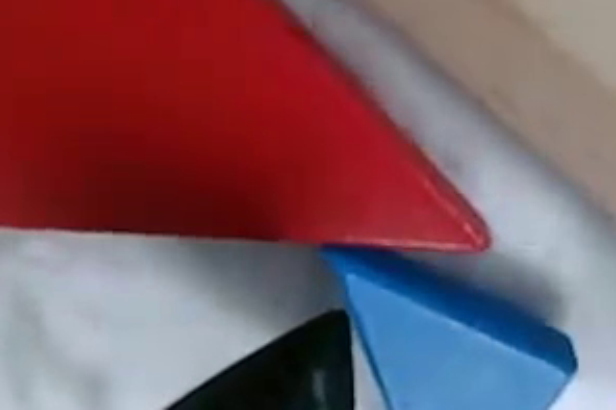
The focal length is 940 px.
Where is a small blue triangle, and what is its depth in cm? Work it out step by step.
Position in the image: (454, 369)
Opposite edges: (383, 399), (559, 330)
Span in pixels = sqrt((559 - 383)^2 + (399 - 330)^2) = 189 px
Real span ≈ 2.4 cm
Depth = focal length * real span / span in pixels = 940 * 2.4 / 189 = 11.9 cm
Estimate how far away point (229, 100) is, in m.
0.103
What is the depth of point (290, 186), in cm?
10.6
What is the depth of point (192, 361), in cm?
12.3
